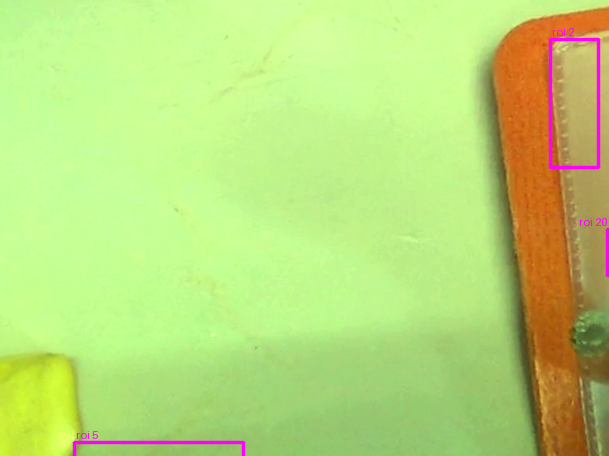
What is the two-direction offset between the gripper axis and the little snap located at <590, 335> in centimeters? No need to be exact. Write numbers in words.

right by four centimetres, up by zero centimetres

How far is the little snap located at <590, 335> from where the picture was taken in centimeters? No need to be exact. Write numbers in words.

nine centimetres

